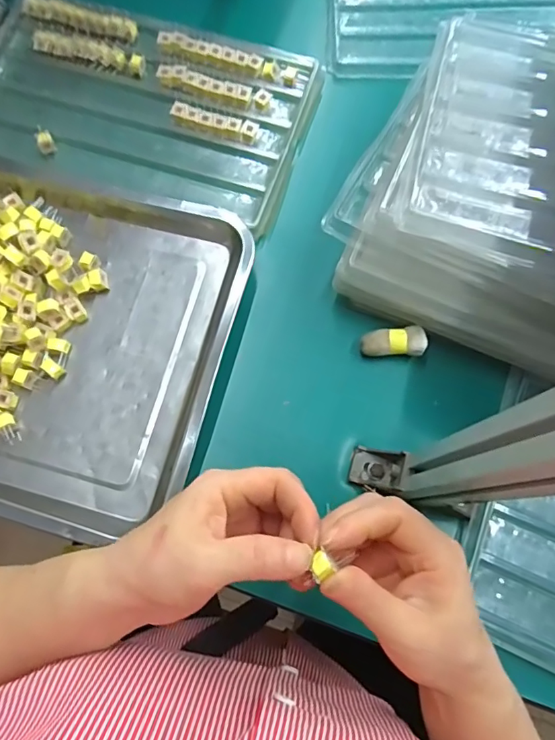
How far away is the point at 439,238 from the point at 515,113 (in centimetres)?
12.9

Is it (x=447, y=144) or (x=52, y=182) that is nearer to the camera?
(x=447, y=144)

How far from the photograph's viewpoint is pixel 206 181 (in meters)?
0.47

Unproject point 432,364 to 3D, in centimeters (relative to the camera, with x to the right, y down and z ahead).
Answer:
(12.5, -0.4, 41.4)

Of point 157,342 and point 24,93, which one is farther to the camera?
point 24,93

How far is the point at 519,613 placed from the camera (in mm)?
361

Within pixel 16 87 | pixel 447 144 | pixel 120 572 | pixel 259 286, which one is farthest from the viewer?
pixel 16 87

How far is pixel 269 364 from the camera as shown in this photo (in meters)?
0.42

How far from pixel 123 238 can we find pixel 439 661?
39.1cm

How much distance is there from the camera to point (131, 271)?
0.43 meters

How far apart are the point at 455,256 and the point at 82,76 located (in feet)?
1.34

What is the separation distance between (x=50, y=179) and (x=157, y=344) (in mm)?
199

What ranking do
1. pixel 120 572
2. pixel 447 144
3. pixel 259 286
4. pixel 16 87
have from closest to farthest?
pixel 120 572
pixel 447 144
pixel 259 286
pixel 16 87

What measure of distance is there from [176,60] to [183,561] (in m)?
0.47

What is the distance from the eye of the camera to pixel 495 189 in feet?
1.21

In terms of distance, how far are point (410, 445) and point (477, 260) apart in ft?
0.47

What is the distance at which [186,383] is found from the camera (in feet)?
1.31

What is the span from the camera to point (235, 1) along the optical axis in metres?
0.55

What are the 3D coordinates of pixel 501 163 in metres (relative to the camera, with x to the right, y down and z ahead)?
(0.162, -0.150, 0.377)

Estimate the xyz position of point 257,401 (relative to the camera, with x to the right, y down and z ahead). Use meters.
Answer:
(-0.018, 0.026, 0.406)

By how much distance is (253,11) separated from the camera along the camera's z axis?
21.49 inches

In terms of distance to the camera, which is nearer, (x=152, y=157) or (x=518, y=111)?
(x=518, y=111)

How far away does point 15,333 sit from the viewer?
1.275ft
